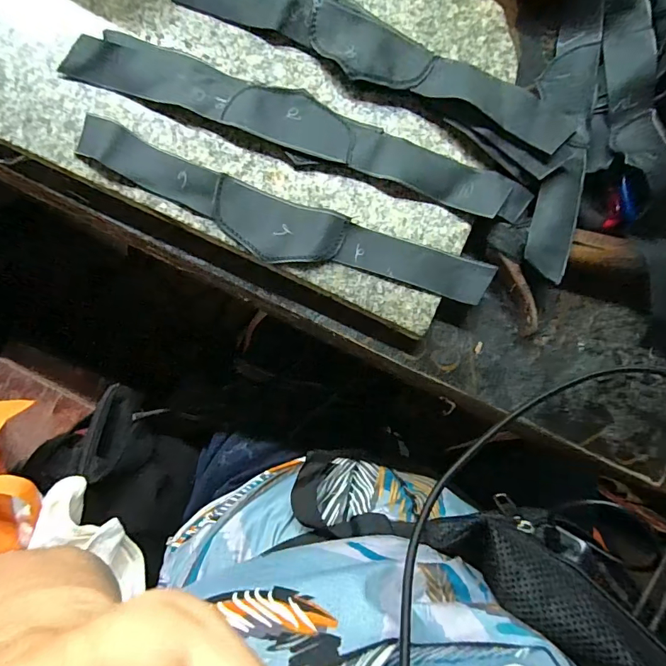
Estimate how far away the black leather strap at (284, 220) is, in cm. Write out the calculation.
Opposite edges: (75, 148), (478, 302)
True span ≈ 28.8 cm
Span in pixels = √((478 − 75)² + (302 − 148)²) = 431 px
Focal length ≈ 430 px
Depth = focal length × true span / span in pixels = 430 × 28.8 / 431 = 28.7 cm
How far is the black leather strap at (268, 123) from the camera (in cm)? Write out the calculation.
Opposite edges: (73, 45), (528, 201)
True span ≈ 33.0 cm
Span in pixels = √((528 − 73)² + (201 − 45)²) = 481 px
Depth = focal length × true span / span in pixels = 430 × 33.0 / 481 = 29.5 cm
